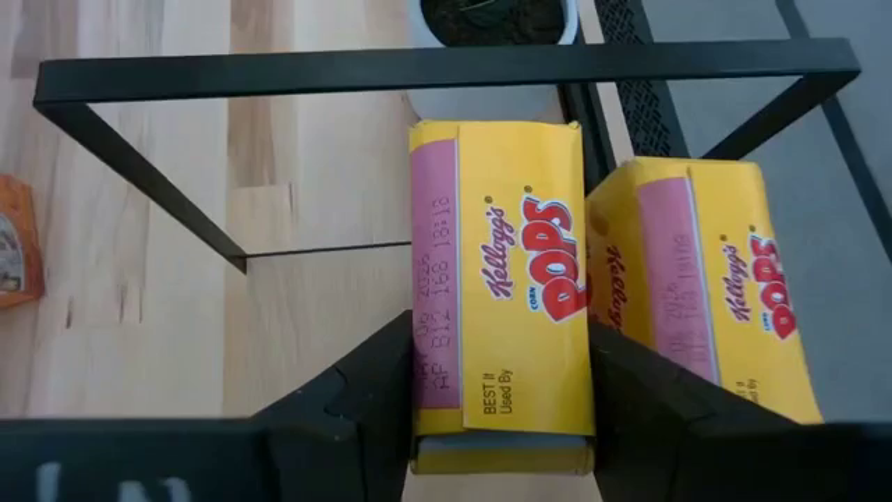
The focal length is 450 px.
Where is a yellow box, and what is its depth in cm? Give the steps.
Pixel: (495, 299)
Opposite edges: (500, 121), (504, 471)
Apparent size = √((504 − 500)² + (471 − 121)²) = 350 px
Actual size ≈ 6.9 cm
Depth = focal length × actual size / apparent size = 450 × 6.9 / 350 = 8.9 cm
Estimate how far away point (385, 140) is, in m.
0.306
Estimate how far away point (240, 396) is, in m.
0.248
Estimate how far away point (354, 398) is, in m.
0.064
